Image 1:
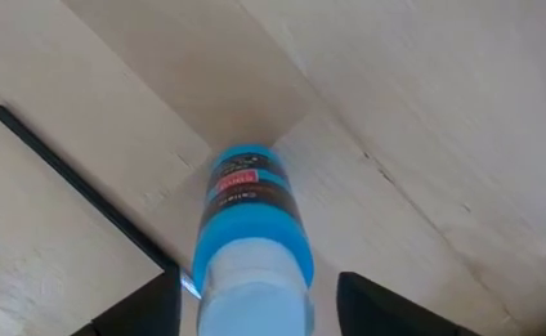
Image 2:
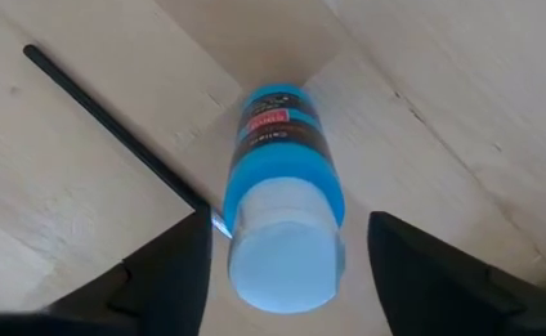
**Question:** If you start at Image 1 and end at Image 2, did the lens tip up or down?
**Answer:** down

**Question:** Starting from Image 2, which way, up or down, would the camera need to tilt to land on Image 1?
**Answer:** up

